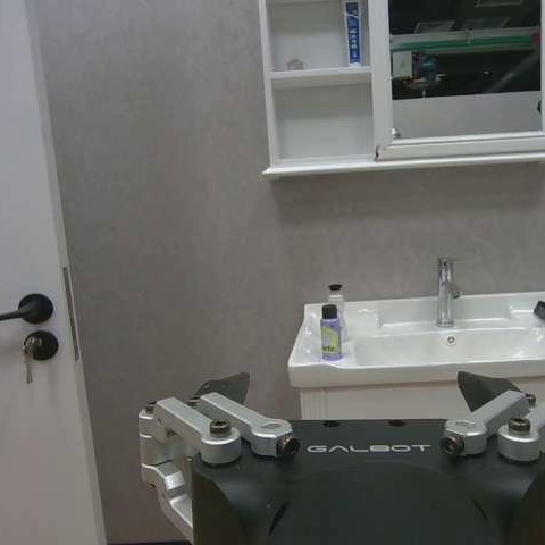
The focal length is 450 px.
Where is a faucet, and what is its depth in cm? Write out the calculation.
Location: (449, 292)
Endpoints: (448, 327), (449, 258)
Size in the image = √((449 - 448)² + (327 - 258)²) = 69 px
True size ≈ 19.4 cm
Distance from the camera = focal length · true size / size in the image = 450 · 19.4 / 69 = 126.5 cm
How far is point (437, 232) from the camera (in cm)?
126.5
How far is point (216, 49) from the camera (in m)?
1.199
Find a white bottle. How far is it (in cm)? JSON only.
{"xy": [335, 288], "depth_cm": 110.6}
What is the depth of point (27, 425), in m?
0.765
